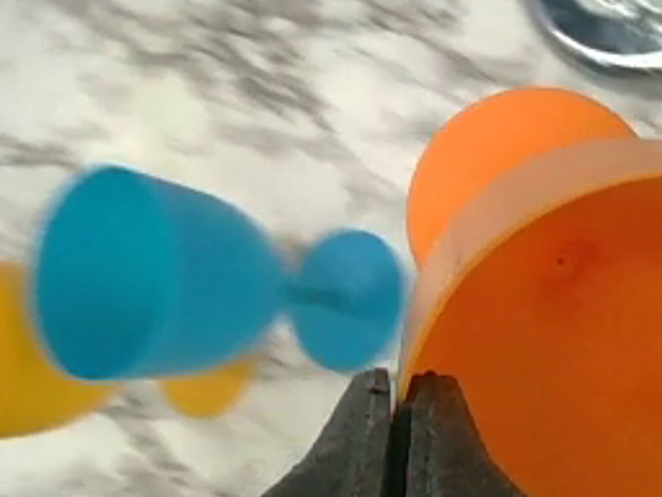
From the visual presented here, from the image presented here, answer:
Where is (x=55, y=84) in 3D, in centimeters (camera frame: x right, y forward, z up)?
(-17.8, 69.1, 10.7)

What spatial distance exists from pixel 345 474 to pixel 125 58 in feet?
1.922

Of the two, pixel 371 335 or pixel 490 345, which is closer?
pixel 490 345

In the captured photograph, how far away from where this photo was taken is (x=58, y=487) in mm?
649

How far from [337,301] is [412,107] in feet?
0.356

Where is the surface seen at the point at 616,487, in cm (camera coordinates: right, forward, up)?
(5.0, 17.4, -4.2)

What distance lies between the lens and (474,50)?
0.512 m

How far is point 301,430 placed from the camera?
54.7 cm

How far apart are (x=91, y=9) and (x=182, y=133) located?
12.3 cm

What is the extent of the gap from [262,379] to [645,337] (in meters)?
0.398

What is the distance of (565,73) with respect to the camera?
1.580 feet

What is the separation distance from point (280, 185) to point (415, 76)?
0.099 meters

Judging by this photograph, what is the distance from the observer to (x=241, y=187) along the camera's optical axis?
1.934 feet

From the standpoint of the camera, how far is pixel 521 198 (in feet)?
0.469

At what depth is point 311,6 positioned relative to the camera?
1.888 feet

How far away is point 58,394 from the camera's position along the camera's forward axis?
18.28 inches

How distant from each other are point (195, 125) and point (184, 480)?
206mm

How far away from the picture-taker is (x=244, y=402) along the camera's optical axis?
571 millimetres

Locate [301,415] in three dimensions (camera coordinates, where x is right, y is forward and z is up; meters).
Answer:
(-0.015, 0.548, -0.089)
